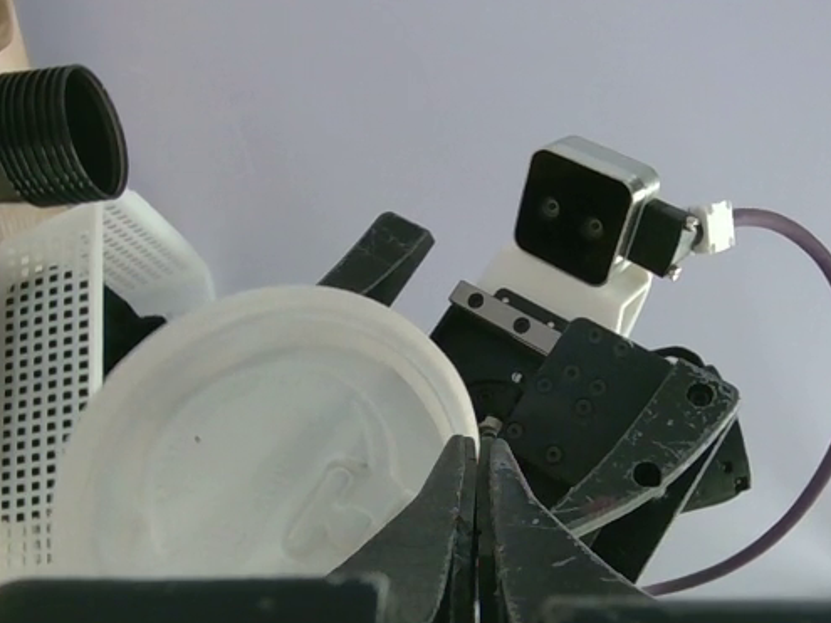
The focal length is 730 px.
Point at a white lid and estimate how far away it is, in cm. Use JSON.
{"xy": [267, 427], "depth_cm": 17.3}
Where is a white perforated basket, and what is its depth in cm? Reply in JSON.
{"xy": [41, 318], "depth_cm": 55.0}
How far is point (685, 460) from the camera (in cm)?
20.4
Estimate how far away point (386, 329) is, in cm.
16.7
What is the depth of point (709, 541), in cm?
94.0
